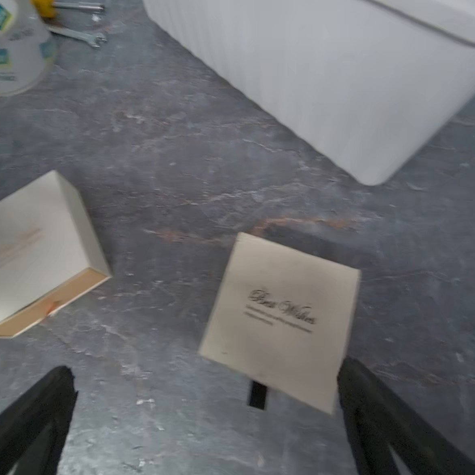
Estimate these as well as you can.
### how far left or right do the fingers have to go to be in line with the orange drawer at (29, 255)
left 13.3cm

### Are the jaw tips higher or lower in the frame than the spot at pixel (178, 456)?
higher

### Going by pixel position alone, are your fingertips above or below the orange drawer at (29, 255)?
below

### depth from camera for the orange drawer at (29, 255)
20.8cm

